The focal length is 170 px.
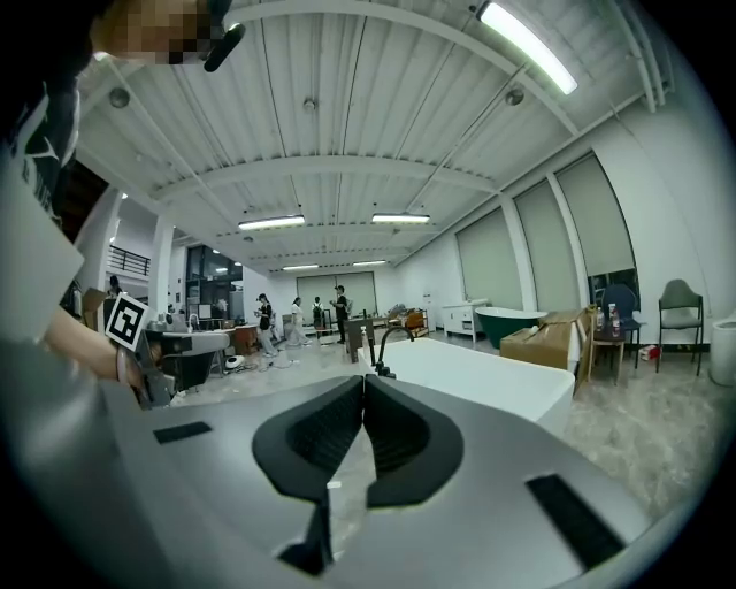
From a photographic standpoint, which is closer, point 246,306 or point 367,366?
point 367,366

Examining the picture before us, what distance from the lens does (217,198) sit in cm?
211.0

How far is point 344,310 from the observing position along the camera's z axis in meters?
4.72

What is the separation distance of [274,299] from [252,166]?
4.50 m

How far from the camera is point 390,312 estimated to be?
5.58 meters

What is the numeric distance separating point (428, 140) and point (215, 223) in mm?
4091

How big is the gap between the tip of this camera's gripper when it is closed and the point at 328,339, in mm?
5595

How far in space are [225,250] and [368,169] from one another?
418.9cm

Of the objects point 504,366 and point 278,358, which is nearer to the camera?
point 504,366

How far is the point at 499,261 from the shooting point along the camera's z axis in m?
2.98

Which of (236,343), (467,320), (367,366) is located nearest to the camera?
(367,366)

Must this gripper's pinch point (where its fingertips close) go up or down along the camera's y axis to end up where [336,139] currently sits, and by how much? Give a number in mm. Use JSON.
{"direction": "up", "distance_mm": 1879}

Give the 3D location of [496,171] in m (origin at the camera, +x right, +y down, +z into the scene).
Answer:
(2.228, -2.076, 2.224)

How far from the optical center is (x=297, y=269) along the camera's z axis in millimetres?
5568

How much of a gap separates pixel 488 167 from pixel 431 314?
3984 mm

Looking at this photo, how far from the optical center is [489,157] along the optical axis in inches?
75.67

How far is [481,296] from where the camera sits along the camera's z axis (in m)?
3.52

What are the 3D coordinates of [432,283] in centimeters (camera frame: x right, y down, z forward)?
(203.3, -26.4, 515.9)

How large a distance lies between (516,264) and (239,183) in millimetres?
4745

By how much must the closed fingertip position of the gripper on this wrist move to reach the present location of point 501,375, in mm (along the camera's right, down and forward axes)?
(665, 355, 566)

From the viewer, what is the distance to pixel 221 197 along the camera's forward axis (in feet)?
6.99

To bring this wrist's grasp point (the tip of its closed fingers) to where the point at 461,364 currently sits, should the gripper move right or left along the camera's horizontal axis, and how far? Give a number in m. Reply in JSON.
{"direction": "right", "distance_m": 0.582}

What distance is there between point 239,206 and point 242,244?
5.668 ft

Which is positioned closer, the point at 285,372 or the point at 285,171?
the point at 285,171

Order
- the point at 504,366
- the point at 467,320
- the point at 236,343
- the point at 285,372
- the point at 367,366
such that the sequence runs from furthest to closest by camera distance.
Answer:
the point at 236,343, the point at 467,320, the point at 285,372, the point at 367,366, the point at 504,366

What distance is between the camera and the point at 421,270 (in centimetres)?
574.6

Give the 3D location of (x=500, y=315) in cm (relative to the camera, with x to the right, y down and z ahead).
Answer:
(234.8, 41.6, 259.6)
